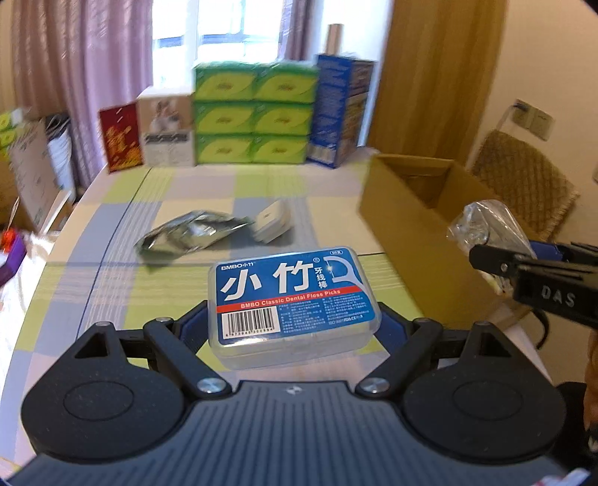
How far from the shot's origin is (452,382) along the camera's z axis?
0.181ft

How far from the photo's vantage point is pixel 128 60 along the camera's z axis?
3.452ft

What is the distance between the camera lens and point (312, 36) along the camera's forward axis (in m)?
1.17

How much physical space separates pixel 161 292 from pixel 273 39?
59.87 inches

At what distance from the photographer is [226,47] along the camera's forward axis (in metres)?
1.37

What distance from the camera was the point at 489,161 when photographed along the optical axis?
786 millimetres

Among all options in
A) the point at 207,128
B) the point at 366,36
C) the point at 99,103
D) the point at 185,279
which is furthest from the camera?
the point at 99,103

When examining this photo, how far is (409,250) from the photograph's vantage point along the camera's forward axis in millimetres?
392

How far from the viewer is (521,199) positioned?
670 mm

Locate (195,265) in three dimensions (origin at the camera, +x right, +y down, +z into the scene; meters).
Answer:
(-0.150, 0.041, 0.405)

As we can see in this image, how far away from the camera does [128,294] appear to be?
1.128 ft

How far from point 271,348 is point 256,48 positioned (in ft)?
5.88

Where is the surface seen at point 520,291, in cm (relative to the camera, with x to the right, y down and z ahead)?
(13.2, 3.1, 12.1)

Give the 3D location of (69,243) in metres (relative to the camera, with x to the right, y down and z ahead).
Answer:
(-0.411, 0.009, 0.391)

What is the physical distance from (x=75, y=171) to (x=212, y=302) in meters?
1.78

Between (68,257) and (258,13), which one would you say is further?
(258,13)

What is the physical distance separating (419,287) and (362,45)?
2.591 ft

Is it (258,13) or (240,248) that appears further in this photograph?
(258,13)

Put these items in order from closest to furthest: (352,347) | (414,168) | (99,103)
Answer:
1. (352,347)
2. (414,168)
3. (99,103)

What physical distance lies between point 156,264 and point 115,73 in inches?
53.95

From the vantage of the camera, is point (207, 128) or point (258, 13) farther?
point (258, 13)

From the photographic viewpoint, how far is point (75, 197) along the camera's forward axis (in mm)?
1276

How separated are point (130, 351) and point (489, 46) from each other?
1184 millimetres
